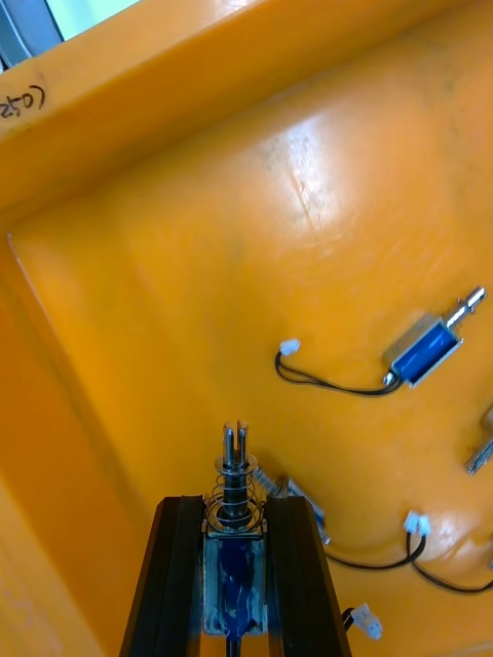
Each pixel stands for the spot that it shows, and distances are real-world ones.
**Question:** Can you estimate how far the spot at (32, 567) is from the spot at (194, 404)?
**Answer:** 3.6 in

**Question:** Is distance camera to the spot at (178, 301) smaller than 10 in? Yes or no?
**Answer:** yes

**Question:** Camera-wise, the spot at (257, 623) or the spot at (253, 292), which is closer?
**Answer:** the spot at (257, 623)

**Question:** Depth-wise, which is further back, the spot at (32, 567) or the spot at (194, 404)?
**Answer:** the spot at (194, 404)

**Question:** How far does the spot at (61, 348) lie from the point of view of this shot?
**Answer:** 7.9 in

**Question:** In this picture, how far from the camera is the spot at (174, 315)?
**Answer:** 7.6 in

